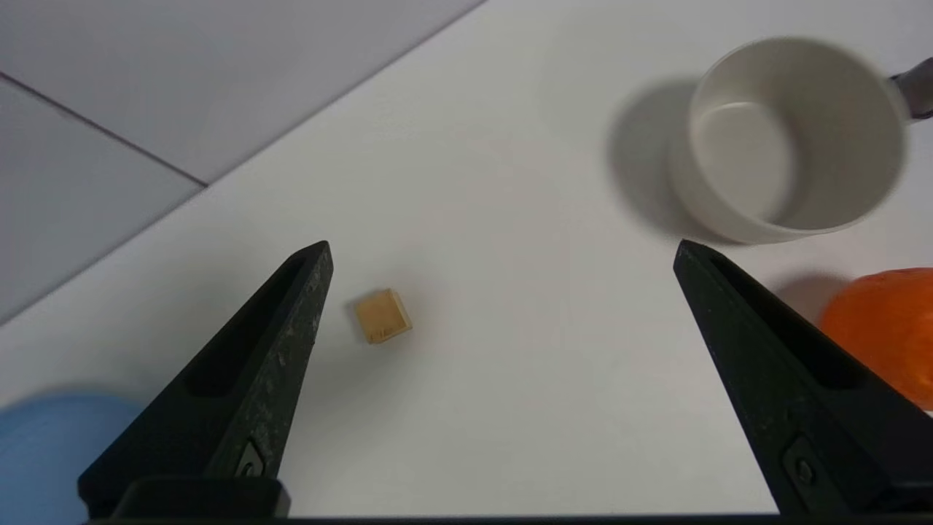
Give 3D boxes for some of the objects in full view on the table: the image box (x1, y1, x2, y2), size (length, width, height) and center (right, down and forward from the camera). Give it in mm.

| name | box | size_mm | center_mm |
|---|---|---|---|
| white cup | [669, 38, 910, 244] | [111, 110, 58] | [179, -66, 280] |

